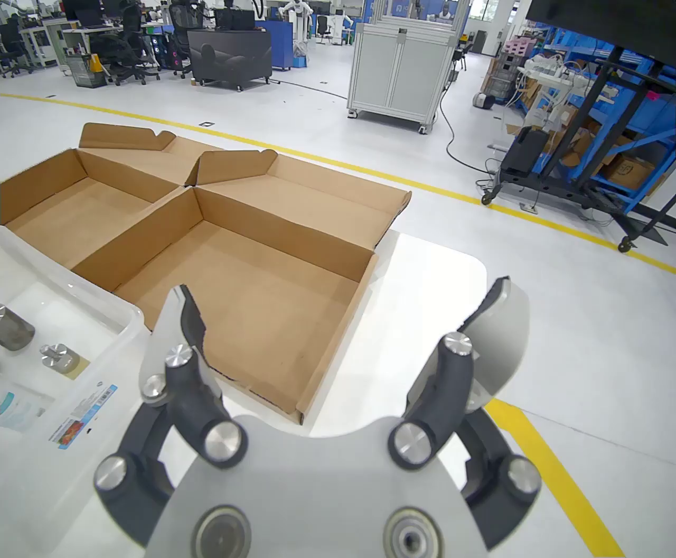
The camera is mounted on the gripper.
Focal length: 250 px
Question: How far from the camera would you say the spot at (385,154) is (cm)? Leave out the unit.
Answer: 219.0

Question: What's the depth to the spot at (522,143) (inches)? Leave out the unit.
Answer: 66.0

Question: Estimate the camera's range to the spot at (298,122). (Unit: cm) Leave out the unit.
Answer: 259.5

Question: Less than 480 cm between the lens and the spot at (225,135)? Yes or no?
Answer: Yes

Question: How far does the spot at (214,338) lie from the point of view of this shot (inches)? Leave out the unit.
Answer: 12.5

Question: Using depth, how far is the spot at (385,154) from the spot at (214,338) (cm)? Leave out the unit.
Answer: 227.4

